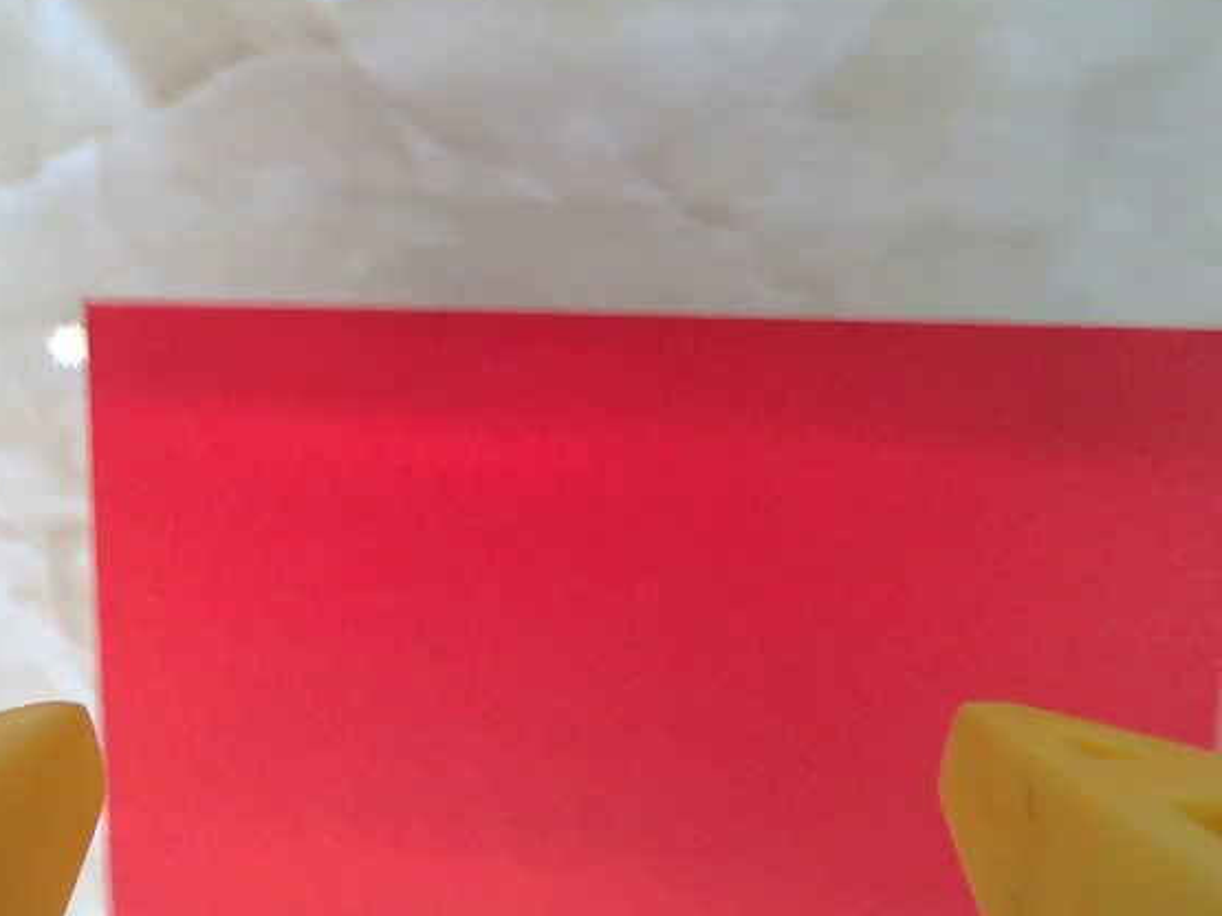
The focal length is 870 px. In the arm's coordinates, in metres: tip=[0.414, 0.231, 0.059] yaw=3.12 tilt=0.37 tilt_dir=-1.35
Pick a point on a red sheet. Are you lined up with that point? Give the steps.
Red sheet: at (525, 626)
Going straight down, the gripper lands at: (548, 605)
Offset right in the image ~ -0.004 m
Offset up in the image ~ -0.003 m
Image right, in the arm's axes = (cos(yaw), sin(yaw)) = (cos(3.12), sin(3.12)) = (-1.000, 0.022)
Image up, in the arm's axes = (-sin(yaw), cos(yaw)) = (-0.022, -1.000)
Move = offset right * image right + offset up * image up = -0.004 * (-1.000, 0.022) + (-0.003) * (-0.022, -1.000) = (0.004, 0.003) m
Goal = tip + move = (0.414, 0.231) + (0.004, 0.003) = (0.418, 0.234) m
Length of the move = sqrt(0.004**2 + 0.003**2) = 0.005 m
Lined up (within 0.02 m)? 0.005 < 0.02, so yes
